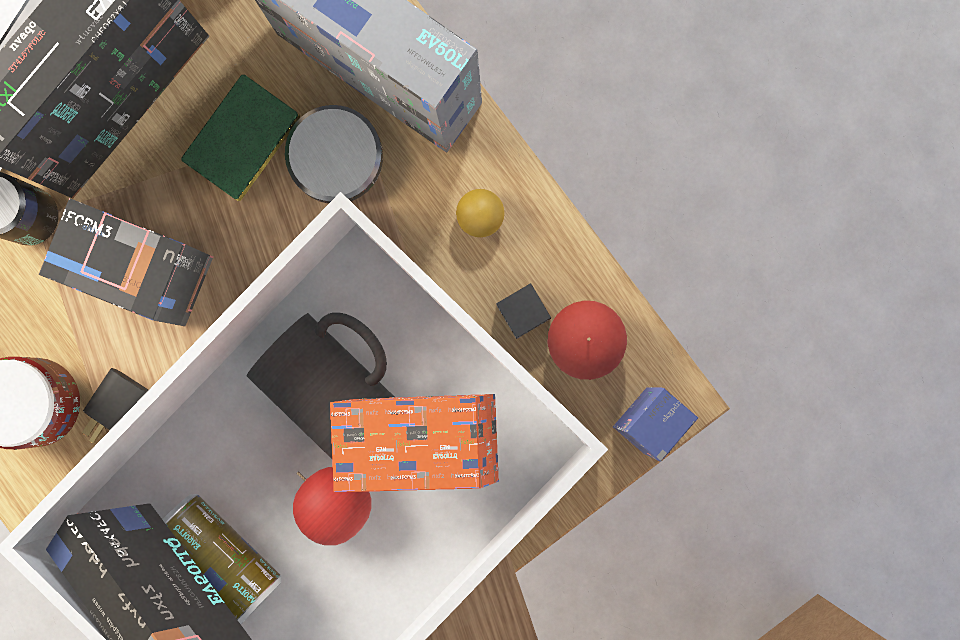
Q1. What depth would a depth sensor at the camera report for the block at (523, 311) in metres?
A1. I'd say 1.79 metres.

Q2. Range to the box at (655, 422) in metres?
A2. Close to 1.61 metres.

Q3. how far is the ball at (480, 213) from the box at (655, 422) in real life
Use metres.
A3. About 0.28 metres apart.

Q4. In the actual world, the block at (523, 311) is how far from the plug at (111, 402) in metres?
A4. ~0.37 metres

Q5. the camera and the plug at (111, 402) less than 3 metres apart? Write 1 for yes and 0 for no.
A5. 1

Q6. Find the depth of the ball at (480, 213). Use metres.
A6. About 1.78 metres from the camera.

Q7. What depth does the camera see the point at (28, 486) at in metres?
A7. 1.82 metres, roughly.

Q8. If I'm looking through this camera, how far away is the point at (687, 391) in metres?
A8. That's 1.82 metres.

